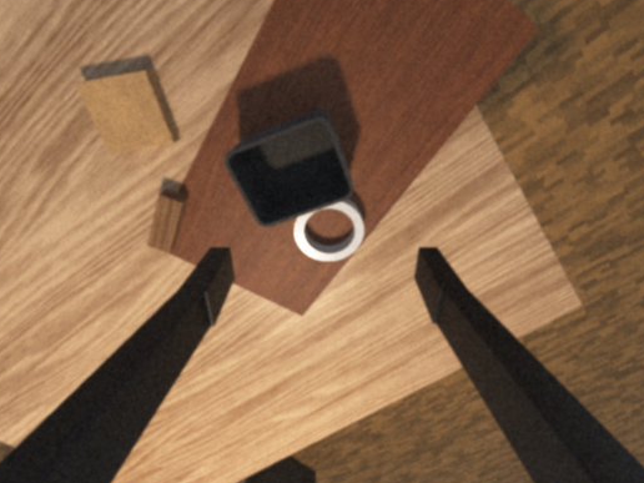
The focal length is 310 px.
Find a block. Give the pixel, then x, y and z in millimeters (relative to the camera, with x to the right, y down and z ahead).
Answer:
[167, 220], at (-213, -33, 454)

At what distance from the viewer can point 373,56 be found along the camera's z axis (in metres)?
0.364

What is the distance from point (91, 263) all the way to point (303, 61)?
0.448 meters

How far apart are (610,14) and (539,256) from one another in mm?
1198

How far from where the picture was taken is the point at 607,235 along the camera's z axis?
1.474 metres

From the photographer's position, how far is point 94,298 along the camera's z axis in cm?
55.8

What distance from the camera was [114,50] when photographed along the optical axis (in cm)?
36.9

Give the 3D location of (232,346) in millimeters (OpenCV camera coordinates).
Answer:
(-162, 192, 614)

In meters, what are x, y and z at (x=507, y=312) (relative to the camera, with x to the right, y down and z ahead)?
(0.347, 0.129, 0.571)

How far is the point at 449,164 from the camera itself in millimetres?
430

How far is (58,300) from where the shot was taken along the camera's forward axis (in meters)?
0.559

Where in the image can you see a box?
[129,110]

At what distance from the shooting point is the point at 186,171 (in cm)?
44.2

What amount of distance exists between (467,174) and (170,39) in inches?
16.46

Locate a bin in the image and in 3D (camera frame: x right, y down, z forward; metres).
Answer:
(291, 169), at (-0.040, -0.103, 0.434)

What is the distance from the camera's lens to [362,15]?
34.3 cm
